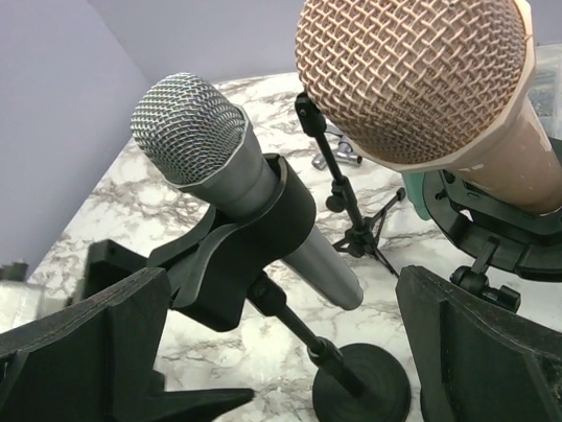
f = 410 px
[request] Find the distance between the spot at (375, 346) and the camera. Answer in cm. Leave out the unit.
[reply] 46.8
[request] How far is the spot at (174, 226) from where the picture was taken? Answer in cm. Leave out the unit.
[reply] 75.5
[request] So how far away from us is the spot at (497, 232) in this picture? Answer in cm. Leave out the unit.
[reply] 20.6
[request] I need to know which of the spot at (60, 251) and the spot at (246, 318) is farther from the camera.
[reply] spot at (60, 251)
